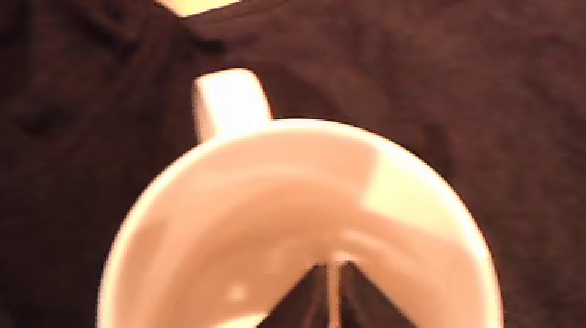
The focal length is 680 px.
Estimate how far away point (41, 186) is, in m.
0.214
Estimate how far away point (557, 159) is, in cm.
24.5
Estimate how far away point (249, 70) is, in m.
0.243
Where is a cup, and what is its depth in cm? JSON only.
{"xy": [255, 250], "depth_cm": 19.4}
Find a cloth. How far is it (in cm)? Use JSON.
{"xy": [573, 115], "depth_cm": 25.3}
